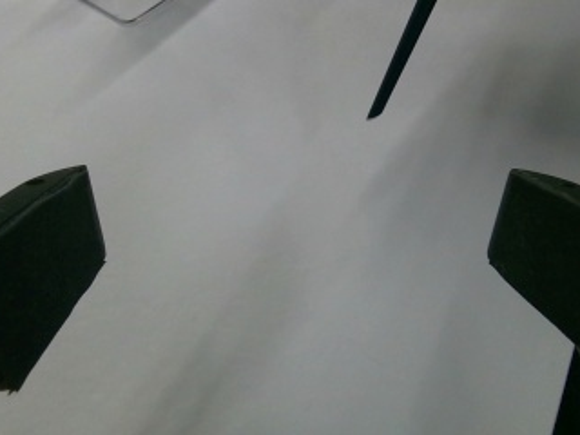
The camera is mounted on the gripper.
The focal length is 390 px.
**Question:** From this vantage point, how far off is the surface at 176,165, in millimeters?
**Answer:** around 201 mm

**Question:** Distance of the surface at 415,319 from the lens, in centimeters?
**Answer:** around 17.9 cm

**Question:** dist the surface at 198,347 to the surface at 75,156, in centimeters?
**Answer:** around 11.6 cm

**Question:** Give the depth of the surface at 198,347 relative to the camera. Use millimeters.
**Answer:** around 161 mm

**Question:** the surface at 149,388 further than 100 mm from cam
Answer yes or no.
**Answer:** yes

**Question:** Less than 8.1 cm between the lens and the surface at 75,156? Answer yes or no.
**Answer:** no

